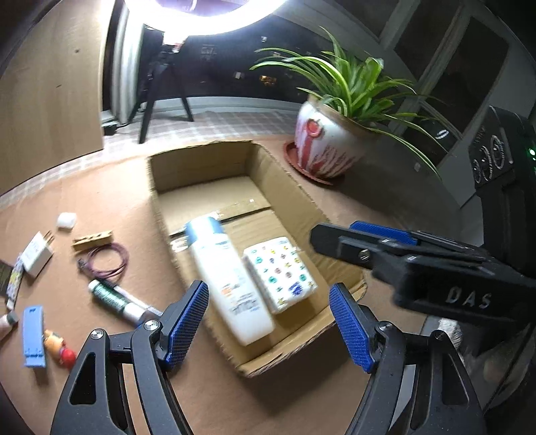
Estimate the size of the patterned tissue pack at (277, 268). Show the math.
Actual size ≈ 7.5 cm
Opposite edges: (262, 241), (296, 303)
Size in the image = √((296 − 262)² + (303 − 241)²) = 71 px
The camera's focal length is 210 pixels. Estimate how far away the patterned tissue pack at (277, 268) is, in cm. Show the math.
Depth = focal length × actual size / size in the image = 210 × 7.5 / 71 = 22.2 cm
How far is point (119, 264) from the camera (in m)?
0.186
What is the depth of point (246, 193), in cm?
30.5
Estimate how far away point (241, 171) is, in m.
0.325
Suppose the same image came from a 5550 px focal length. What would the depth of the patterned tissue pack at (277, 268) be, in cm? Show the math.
Depth = focal length × actual size / size in the image = 5550 × 7.5 / 71 = 586.3 cm
